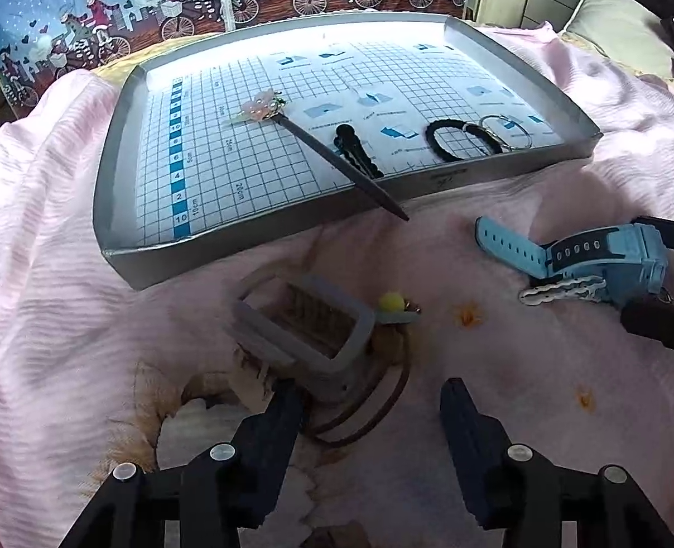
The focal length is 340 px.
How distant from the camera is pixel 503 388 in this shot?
11.3cm

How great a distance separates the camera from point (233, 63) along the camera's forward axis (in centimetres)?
27.9

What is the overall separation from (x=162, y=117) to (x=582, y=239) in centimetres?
30.9

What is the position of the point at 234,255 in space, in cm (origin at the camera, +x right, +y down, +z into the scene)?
(-4.9, -0.9, 15.9)

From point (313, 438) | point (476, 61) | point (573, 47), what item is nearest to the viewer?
point (313, 438)

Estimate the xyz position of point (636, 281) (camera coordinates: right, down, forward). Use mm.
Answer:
(150, 0, 123)

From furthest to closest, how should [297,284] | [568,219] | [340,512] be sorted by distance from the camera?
1. [568,219]
2. [297,284]
3. [340,512]

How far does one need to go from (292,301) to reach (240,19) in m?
0.960

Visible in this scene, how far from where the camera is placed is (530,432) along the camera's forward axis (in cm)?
9.9

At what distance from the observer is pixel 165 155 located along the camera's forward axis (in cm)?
21.3

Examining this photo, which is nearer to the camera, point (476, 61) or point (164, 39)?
point (476, 61)

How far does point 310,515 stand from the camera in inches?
3.45

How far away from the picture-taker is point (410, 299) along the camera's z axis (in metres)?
0.152

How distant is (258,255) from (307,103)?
0.482 ft

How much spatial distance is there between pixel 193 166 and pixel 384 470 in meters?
0.206

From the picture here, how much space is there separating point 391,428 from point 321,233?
0.336ft

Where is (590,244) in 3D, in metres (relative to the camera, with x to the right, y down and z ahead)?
(0.129, -0.018, 0.141)

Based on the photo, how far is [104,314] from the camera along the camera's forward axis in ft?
0.462

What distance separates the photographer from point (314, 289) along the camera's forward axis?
0.462ft

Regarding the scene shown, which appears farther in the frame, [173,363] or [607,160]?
[607,160]

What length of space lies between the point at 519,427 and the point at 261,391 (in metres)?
0.098

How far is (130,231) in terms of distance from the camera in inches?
6.96

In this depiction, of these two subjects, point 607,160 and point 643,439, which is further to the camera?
point 607,160
